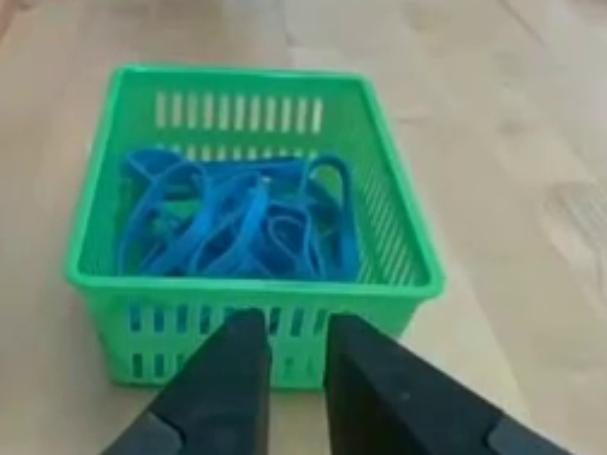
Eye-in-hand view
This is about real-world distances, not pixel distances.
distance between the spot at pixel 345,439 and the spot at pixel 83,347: 19 centimeters
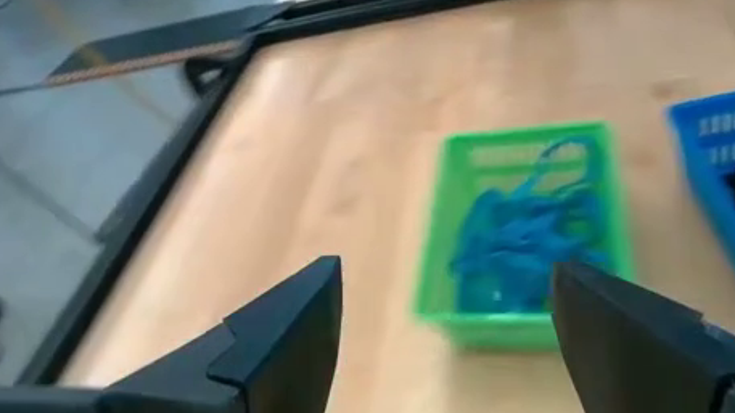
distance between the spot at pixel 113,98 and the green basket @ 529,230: 321 centimeters
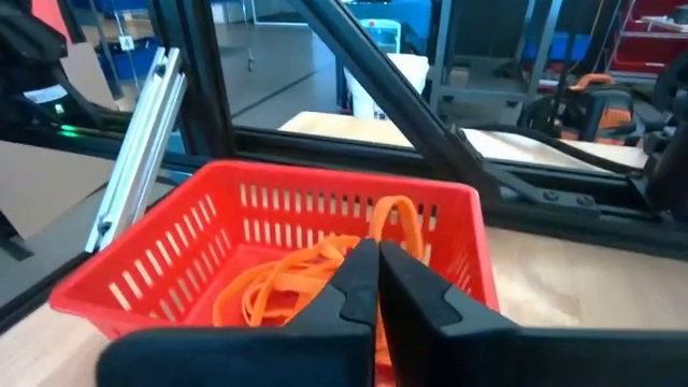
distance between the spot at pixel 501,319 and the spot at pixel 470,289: 8 centimeters
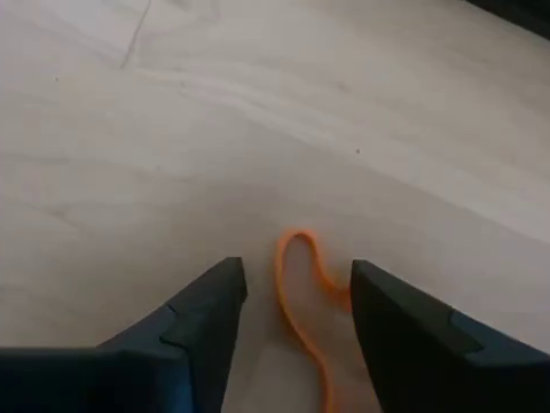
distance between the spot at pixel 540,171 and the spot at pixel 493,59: 4 centimeters
